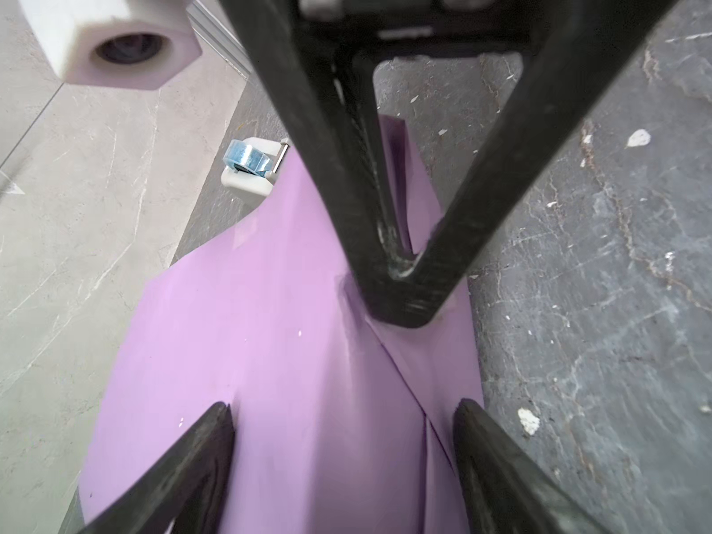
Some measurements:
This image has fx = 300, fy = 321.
I'd like the distance from the camera to the spot at pixel <579, 277>. In inches, please. Just the number.
4.7
Is the gap between the camera and the spot at pixel <199, 403> smaller than 7 inches?
yep
Is the separation between the spot at pixel <685, 490> and the camera under 1 inch?
nope
In the actual world, the spot at pixel <172, 422> is how far from the spot at pixel <579, 277>? In inches, please. Just the number.
6.6
Tell me if the spot at pixel <172, 422> is nearer to the camera than 2.1 inches.
nope
What distance separates the spot at pixel <593, 483> from the spot at pixel <199, 403>? In inches, please. Just the number.
5.2
I need the actual distance from the spot at pixel <685, 490> to the spot at pixel <240, 480>, not the on-screen one. In inches, please. Just the number.
4.7
From the camera's point of view, is the spot at pixel <593, 483> more than 2.7 inches away?
yep
